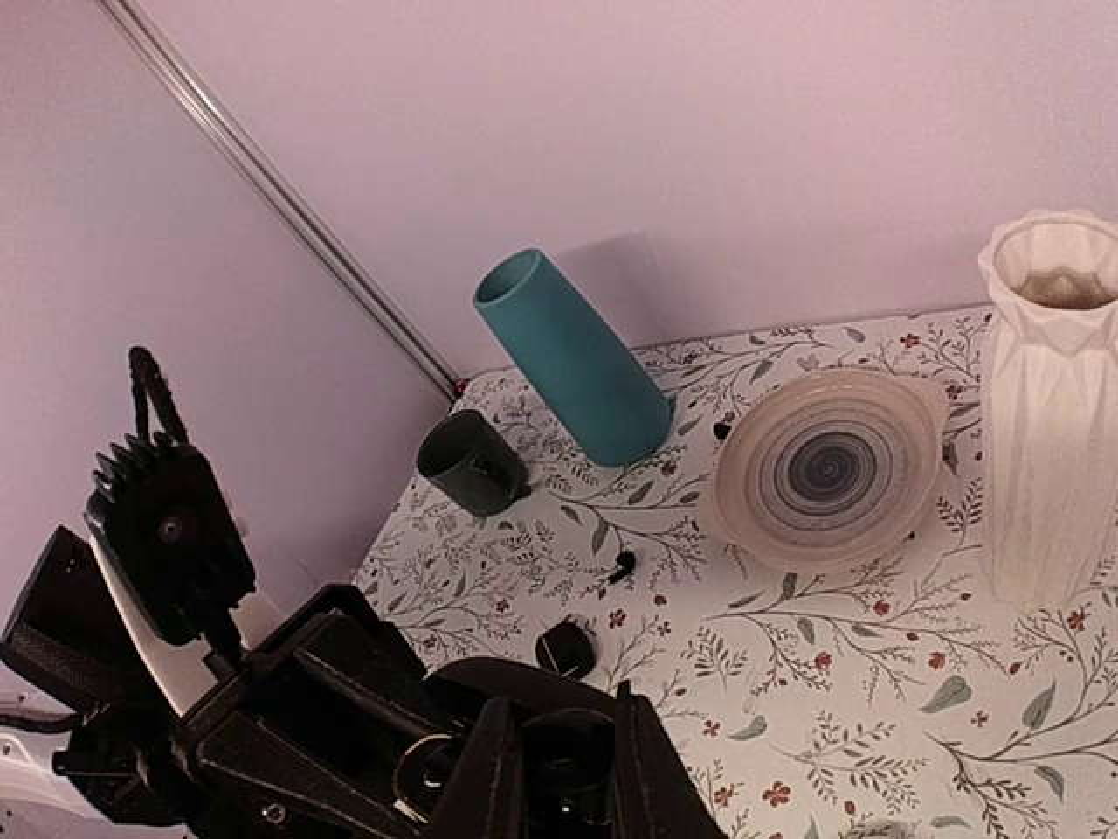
- With the white vase as the goal, is the required motion of the teal cup at (577, 362) to the left or to the right in the image?
- right
- Relative to where the dark cup at (463, 458) is in the frame, is the white vase up or down?
- up
- Taking the white vase as the reference, is the dark cup at (463, 458) closer or farther from the camera's point of view?
- farther
- Which way across the photo must the white vase be dragged so that it reaches the dark cup at (463, 458)? Answer right or left.
- left
- Is the white vase farther from the camera or closer to it than the teal cup at (577, 362)?
- closer
- Do you think the dark cup at (463, 458) is too wide for the gripper fingers if they open to 6.2 cm?
- yep
- Is the teal cup at (577, 362) wider than 20 cm across?
- nope
